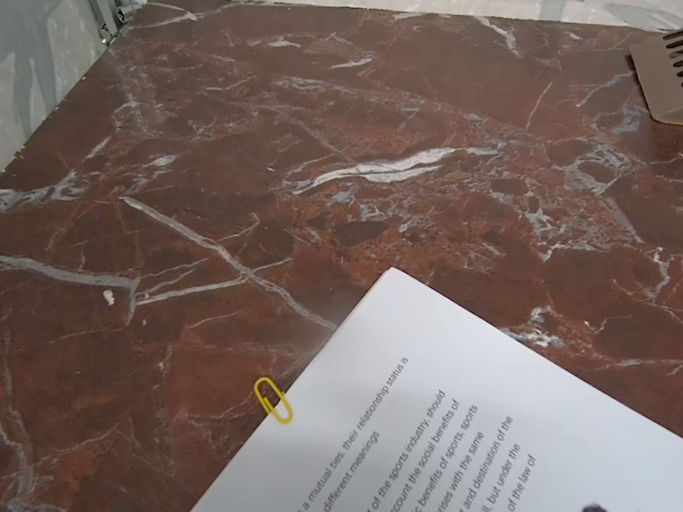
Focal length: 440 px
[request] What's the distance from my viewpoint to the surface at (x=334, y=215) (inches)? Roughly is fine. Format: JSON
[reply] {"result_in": 9}
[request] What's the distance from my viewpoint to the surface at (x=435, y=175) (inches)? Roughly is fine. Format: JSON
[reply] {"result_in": 10}
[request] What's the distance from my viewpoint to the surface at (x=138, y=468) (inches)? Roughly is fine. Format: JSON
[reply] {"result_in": 6}
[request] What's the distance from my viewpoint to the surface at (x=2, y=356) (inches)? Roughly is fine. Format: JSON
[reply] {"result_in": 7}
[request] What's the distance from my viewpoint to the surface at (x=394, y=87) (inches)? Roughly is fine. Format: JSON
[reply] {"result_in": 12}
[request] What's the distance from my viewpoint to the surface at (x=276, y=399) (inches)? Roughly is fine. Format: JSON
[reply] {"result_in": 7}
